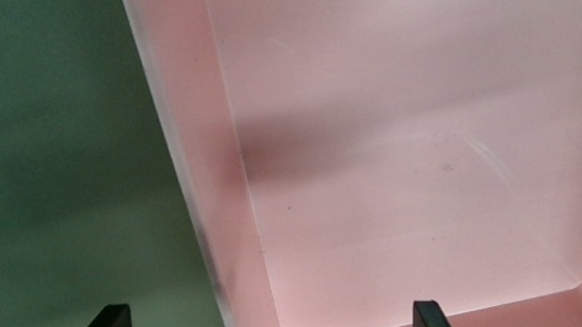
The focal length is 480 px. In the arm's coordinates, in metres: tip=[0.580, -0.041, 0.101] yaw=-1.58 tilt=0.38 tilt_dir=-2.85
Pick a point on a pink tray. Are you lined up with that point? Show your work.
Pink tray: pixel (388, 32)
Where the gripper would land: (259, 161)
Offset right in the image ≈ 0.065 m
Offset up in the image ≈ 0.067 m
Image right, in the arm's axes = (cos(yaw), sin(yaw)) = (cos(-1.58), sin(-1.58)) = (-0.009, -1.000)
Image up, in the arm's axes = (-sin(yaw), cos(yaw)) = (1.000, -0.009)
Move = offset right * image right + offset up * image up = 0.065 * (-0.009, -1.000) + 0.067 * (1.000, -0.009) = (0.066, -0.066) m
Goal = tip + move = (0.580, -0.041) + (0.066, -0.066) = (0.646, -0.107) m
Distance to move = sqrt(0.066^2 + (-0.066)^2) = 0.093 m
Lined up (within 0.02 m)? 0.093 >= 0.02, so no
